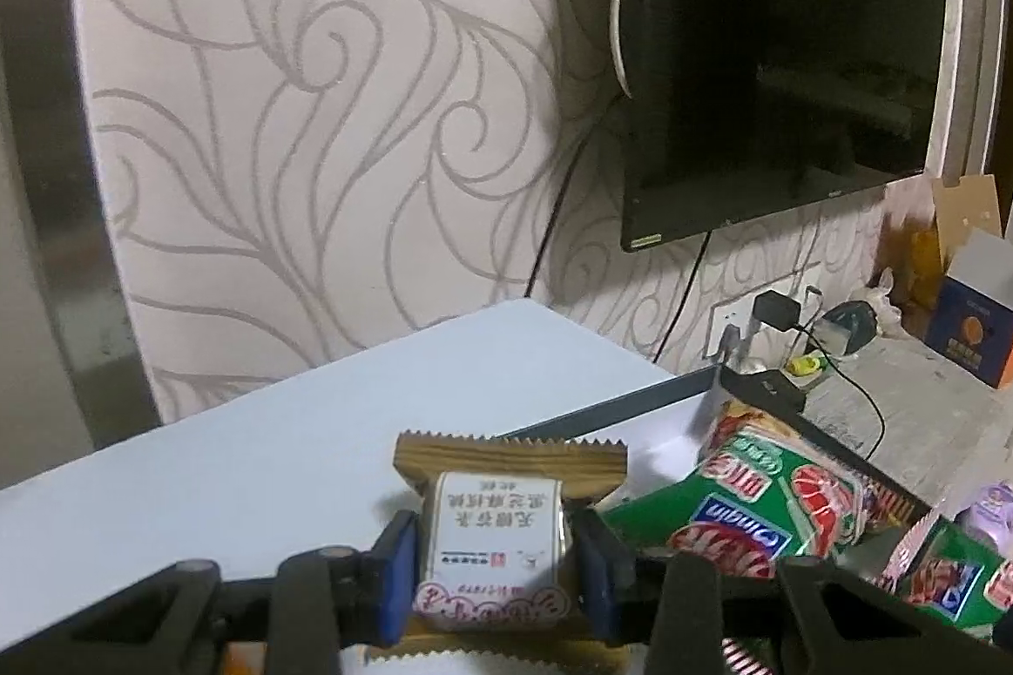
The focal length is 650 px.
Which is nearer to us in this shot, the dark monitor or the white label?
Going with the white label.
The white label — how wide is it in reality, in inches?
It's about 1.1 in across.
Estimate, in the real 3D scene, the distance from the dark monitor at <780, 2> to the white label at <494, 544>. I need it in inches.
They're about 28.8 in apart.
